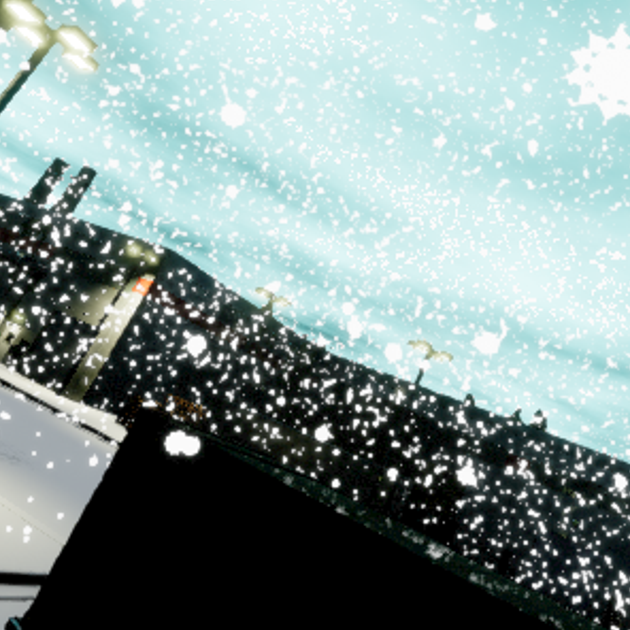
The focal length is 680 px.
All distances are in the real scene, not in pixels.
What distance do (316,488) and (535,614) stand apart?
3.08 meters

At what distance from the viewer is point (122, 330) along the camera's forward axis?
160ft

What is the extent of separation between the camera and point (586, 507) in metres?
51.6

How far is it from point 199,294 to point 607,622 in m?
35.8

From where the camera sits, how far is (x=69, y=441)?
32.6m

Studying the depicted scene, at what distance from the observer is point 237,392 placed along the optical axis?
2377 inches

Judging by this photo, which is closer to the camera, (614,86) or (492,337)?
(614,86)

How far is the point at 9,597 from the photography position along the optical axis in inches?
516

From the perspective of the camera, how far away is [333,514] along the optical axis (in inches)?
230

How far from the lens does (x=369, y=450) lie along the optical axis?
49.9 metres

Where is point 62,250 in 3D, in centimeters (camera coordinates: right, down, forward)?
(-1806, -548, 5500)

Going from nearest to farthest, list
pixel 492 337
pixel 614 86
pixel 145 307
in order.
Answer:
pixel 614 86
pixel 492 337
pixel 145 307

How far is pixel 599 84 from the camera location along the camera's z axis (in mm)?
813

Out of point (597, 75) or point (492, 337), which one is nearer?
point (597, 75)

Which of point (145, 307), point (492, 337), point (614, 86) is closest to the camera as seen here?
point (614, 86)

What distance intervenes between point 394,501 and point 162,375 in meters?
19.4

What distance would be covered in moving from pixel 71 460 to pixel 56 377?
23.6m

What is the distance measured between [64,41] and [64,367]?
35642mm

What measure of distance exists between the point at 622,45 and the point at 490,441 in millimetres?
58605

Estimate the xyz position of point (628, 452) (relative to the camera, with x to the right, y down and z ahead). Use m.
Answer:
(3.79, 1.62, 8.06)

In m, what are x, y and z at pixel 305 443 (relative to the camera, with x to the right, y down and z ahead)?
(-0.08, 7.78, 47.17)

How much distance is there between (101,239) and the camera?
53000 millimetres
